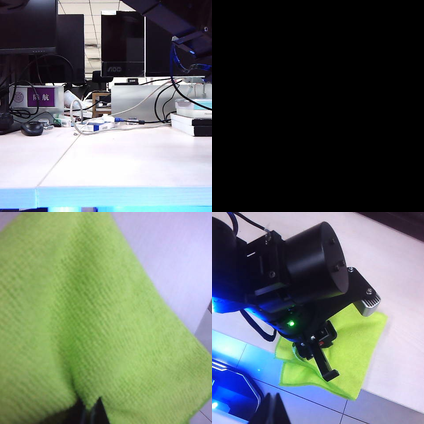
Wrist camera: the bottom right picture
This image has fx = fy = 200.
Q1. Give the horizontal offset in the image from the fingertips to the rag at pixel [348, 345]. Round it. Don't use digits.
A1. Right: ten centimetres

